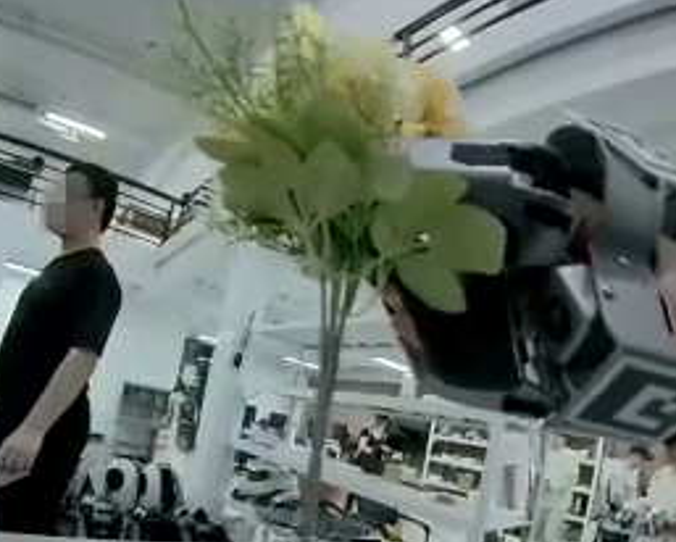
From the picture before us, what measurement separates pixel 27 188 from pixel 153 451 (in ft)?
14.297

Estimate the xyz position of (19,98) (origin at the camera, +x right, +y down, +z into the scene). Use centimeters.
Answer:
(-556.4, -363.6, 596.0)

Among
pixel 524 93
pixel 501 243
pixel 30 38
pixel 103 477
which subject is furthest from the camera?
pixel 30 38

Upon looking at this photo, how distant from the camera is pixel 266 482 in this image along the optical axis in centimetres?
244.7

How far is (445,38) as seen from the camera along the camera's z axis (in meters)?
2.646

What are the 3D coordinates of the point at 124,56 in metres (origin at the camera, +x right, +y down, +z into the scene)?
(-3.149, -3.643, 5.727)

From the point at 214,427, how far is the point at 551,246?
113.34 inches

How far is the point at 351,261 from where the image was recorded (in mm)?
189

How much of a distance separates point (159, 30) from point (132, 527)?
6.397 metres

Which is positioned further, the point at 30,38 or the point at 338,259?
the point at 30,38

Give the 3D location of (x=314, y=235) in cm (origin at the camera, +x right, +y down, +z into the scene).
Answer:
(-1.0, -1.6, 18.4)

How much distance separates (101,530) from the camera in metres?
1.644

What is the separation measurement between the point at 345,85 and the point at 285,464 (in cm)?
237.0

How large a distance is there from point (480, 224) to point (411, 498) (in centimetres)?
177.8

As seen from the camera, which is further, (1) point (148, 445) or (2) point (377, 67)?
(1) point (148, 445)

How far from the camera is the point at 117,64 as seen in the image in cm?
586.5

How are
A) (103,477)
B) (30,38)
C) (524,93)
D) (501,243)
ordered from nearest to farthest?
(501,243)
(524,93)
(103,477)
(30,38)

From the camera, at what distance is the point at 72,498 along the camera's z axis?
184.2 cm

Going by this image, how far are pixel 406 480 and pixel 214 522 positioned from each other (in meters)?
1.346

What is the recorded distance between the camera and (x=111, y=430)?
16.143ft

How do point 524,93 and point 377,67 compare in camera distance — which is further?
point 524,93

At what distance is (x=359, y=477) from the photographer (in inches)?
79.00

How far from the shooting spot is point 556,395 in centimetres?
16.4
